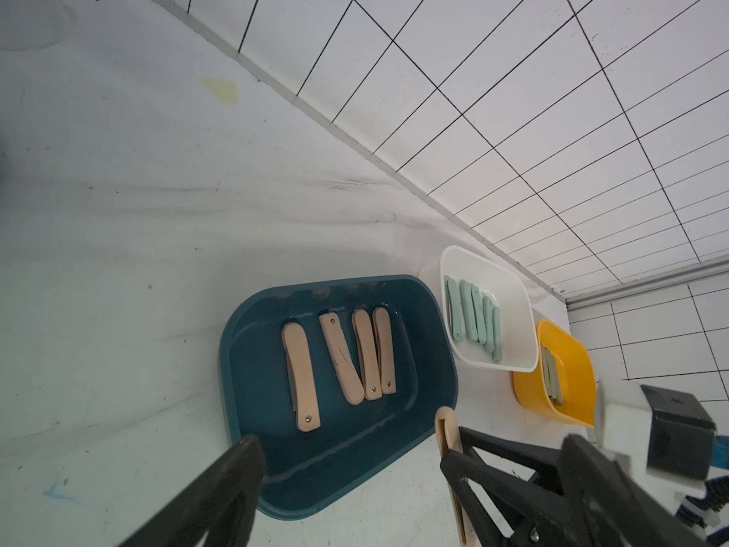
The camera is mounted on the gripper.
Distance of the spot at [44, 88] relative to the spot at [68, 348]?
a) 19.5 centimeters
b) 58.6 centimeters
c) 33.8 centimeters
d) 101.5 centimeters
a) 19.5 centimeters
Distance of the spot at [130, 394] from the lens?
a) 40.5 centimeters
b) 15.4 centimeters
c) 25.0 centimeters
c) 25.0 centimeters
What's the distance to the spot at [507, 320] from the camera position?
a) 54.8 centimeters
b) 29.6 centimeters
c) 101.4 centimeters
a) 54.8 centimeters
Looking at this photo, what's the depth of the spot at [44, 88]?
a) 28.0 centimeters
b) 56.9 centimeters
a) 28.0 centimeters
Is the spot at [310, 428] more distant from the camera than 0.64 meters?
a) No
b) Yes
a) No
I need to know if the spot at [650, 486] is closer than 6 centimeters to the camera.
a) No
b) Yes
a) No
